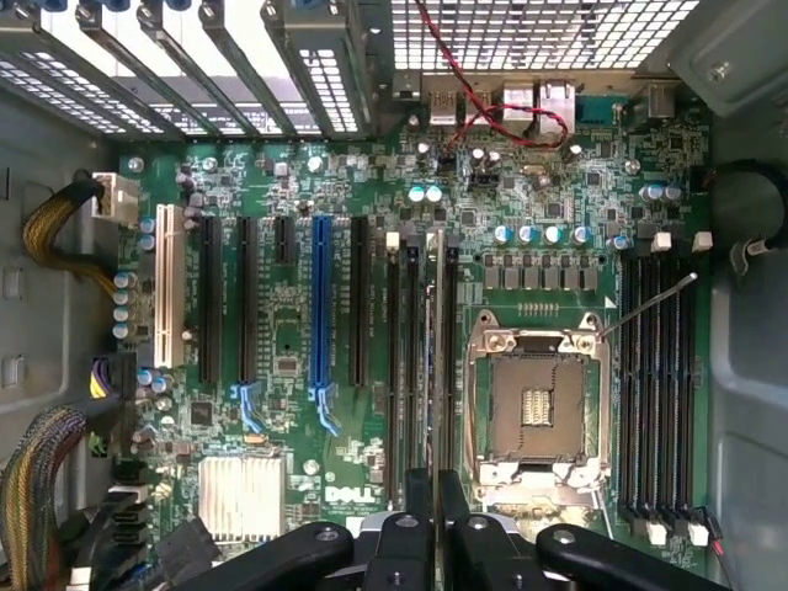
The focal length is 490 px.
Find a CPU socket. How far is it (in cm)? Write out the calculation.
Pixel: (538, 400)
Endpoints: (535, 495), (538, 329)
Apparent span = √((538 − 535)² + (495 − 329)²) = 166 px
True span ≈ 8.7 cm
Distance = focal length × true span / apparent span = 490 × 8.7 / 166 = 25.7 cm
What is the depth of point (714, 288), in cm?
25.5
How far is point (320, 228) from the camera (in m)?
0.258
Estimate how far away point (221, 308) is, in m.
0.265
